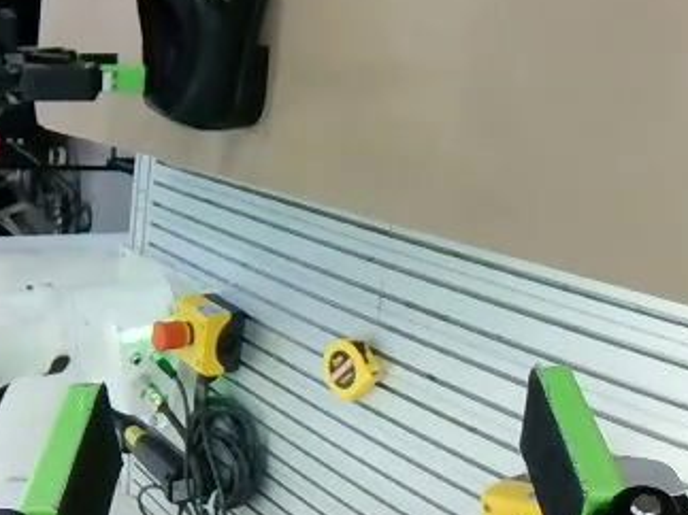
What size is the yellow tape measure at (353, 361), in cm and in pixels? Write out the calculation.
Physical size ≈ 5.8 cm
Endpoints: (353, 341), (353, 399)
Size in the image = 399 - 341 = 58 px
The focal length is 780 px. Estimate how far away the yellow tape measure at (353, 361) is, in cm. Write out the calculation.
Distance = focal length × physical size / size in the image = 780 × 5.8 / 58 = 78.0 cm
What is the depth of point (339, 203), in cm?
59.4
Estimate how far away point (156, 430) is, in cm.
107.3
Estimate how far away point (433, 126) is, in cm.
52.1
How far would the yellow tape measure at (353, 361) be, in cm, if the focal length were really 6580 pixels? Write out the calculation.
Distance = focal length × physical size / size in the image = 6580 × 5.8 / 58 = 658.0 cm
